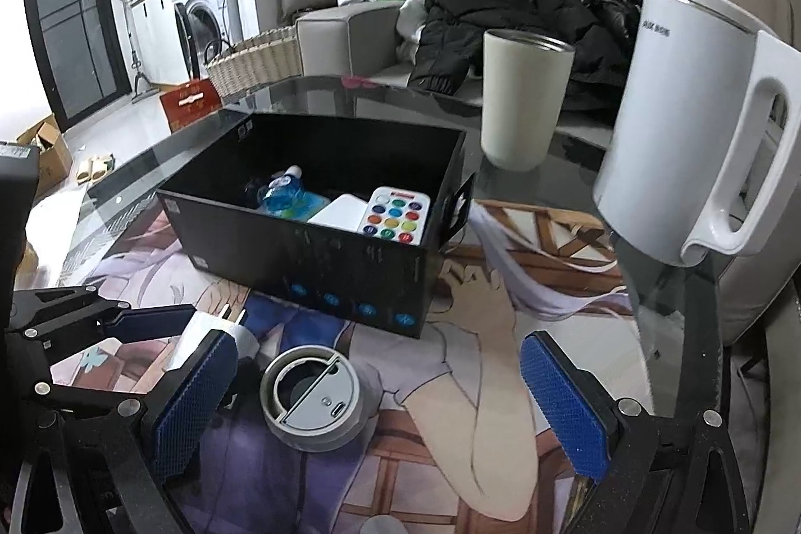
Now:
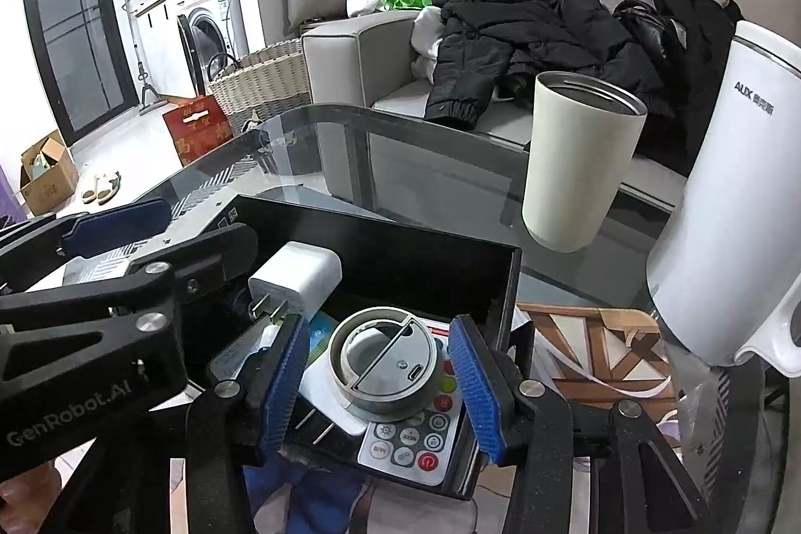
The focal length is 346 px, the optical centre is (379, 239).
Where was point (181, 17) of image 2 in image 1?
[178, 5]
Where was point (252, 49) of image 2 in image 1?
[246, 37]
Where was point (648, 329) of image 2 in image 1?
[592, 225]
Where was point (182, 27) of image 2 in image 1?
[179, 14]
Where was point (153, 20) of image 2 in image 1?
[148, 10]
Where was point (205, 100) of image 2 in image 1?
[201, 83]
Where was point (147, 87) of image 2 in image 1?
[140, 75]
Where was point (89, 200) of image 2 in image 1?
[84, 180]
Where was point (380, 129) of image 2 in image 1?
[367, 94]
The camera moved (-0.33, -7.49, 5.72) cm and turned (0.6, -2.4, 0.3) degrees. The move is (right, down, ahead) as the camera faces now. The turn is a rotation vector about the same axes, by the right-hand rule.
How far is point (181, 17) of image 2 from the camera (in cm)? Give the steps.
Match in image 1: (178, 5)
Lens distortion: too large to triangulate
Depth ≈ 115.3 cm
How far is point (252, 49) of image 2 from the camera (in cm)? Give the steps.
Match in image 1: (246, 37)
Lens distortion: too large to triangulate
Depth ≈ 121.4 cm
